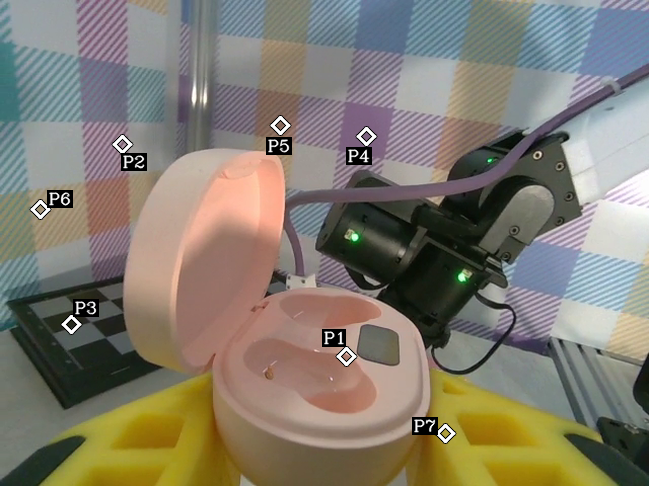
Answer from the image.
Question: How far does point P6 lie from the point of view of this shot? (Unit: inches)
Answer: 21

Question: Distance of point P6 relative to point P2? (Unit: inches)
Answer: 7

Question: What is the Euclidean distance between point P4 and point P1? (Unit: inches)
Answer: 27

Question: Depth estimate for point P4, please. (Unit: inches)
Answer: 28

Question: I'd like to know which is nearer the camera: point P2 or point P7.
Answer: point P7

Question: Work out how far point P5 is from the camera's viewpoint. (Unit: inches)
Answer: 30

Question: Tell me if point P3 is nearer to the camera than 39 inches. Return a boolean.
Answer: true

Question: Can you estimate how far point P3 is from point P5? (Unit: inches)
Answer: 19

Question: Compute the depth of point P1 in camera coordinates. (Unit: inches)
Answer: 3

